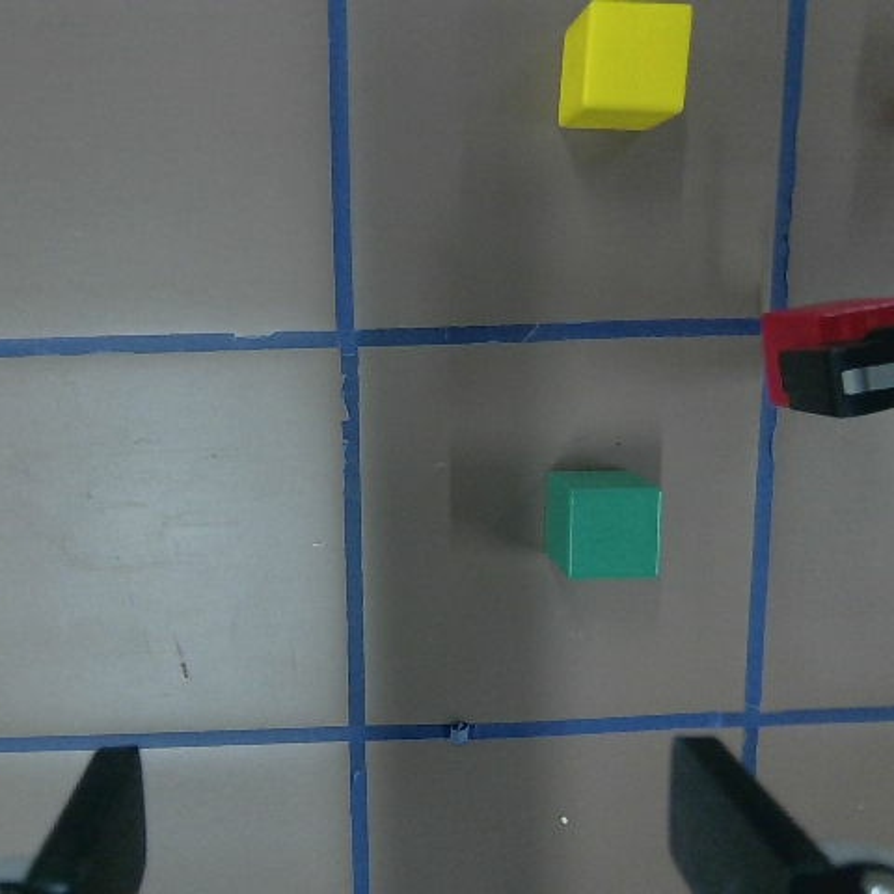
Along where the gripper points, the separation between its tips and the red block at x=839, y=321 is 0.25 metres.
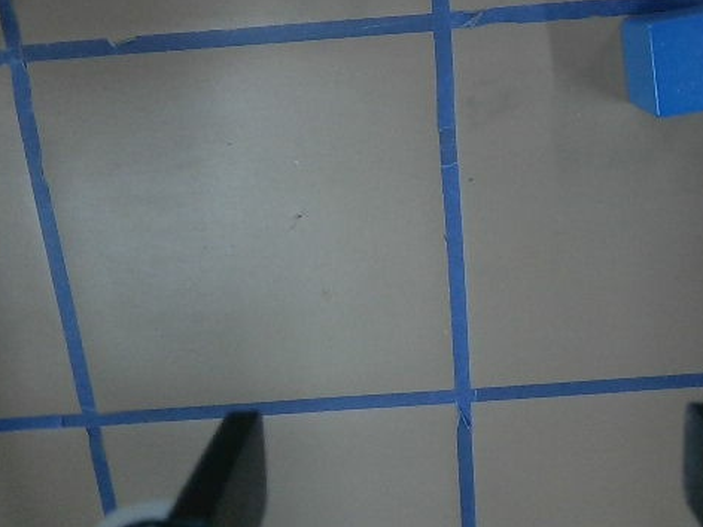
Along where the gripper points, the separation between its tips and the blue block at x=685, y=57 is 0.20 metres.
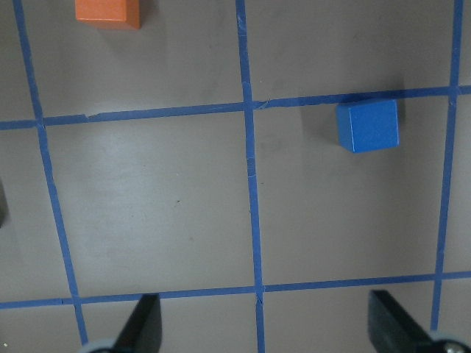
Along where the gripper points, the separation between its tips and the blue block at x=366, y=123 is 0.20 metres.
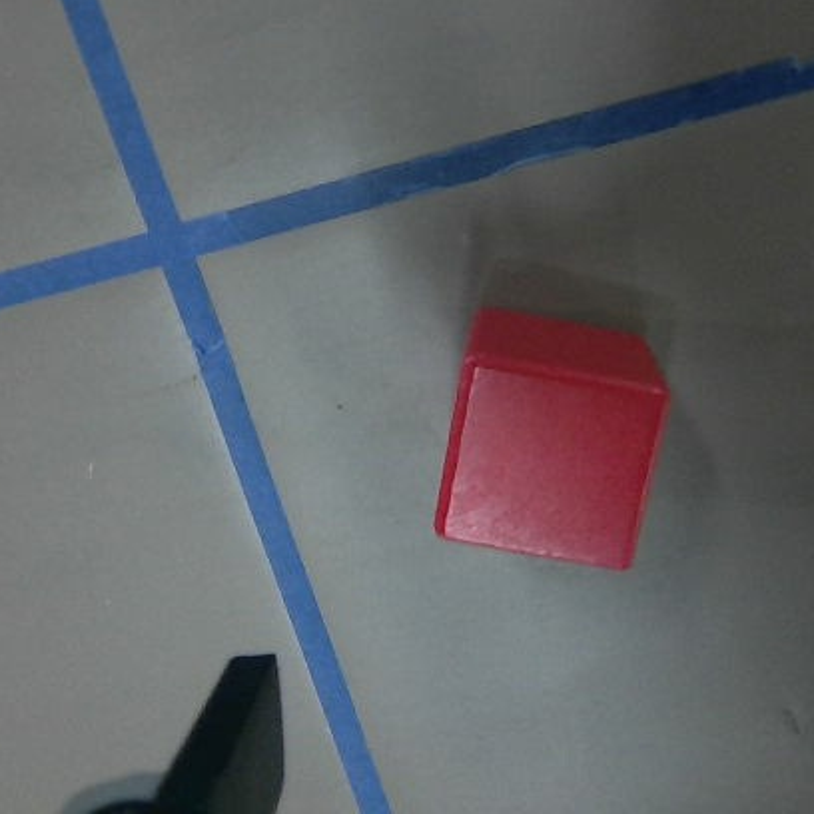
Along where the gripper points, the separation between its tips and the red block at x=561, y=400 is 0.06 metres.
